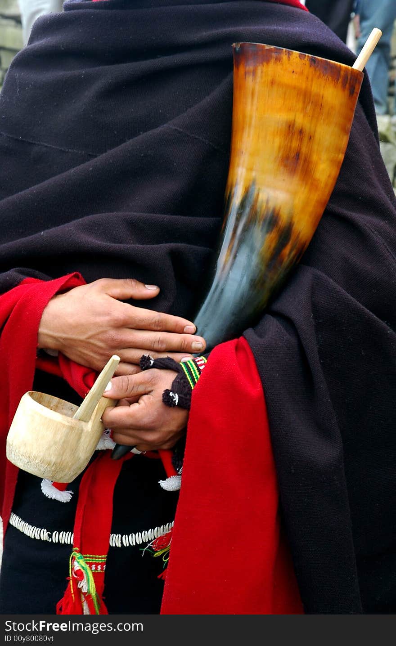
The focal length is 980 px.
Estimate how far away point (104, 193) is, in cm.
123.5
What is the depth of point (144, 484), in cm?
120.7
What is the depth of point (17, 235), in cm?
124.0
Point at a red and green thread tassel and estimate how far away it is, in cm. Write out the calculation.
Location: (83, 585)
Opposite edges: (77, 613), (87, 554)
Span in pixels = sqrt((87 - 77)^2 + (613 - 554)^2) = 60 px
True span ≈ 7.2 cm
Distance = focal length * true span / span in pixels = 980 * 7.2 / 60 = 117.6 cm
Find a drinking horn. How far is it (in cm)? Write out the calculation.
Location: (273, 178)
Opposite edges: (124, 453), (312, 56)
Span in pixels = sqrt((312 - 124)^2 + (453 - 56)^2) = 439 px
True span ≈ 51.4 cm
Distance = focal length * true span / span in pixels = 980 * 51.4 / 439 = 114.7 cm
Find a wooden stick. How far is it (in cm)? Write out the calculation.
Location: (97, 391)
Opposite edges: (80, 420), (117, 356)
Span in pixels = sqrt((117 - 80)^2 + (420 - 356)^2) = 74 px
True span ≈ 7.9 cm
Distance = focal length * true span / span in pixels = 980 * 7.9 / 74 = 104.6 cm
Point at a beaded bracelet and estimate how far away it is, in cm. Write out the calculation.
Location: (180, 380)
Opposite edges: (143, 355), (192, 391)
Span in pixels = sqrt((192 - 143)^2 + (391 - 355)^2) = 61 px
True span ≈ 6.8 cm
Distance = focal length * true span / span in pixels = 980 * 6.8 / 61 = 109.2 cm
